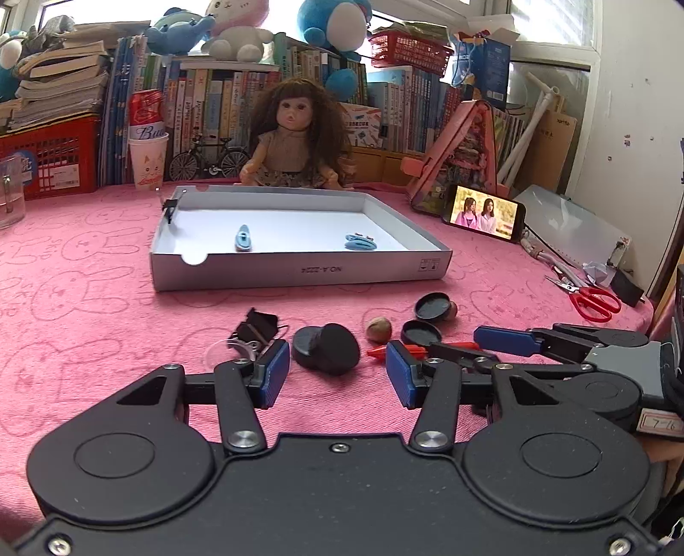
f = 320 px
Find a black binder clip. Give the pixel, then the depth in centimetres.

x=257, y=327, 19 cm

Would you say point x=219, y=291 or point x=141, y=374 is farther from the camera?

Point x=219, y=291

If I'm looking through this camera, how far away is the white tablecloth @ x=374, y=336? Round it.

No white tablecloth visible

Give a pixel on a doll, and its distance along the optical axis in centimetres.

x=295, y=146, 55 cm

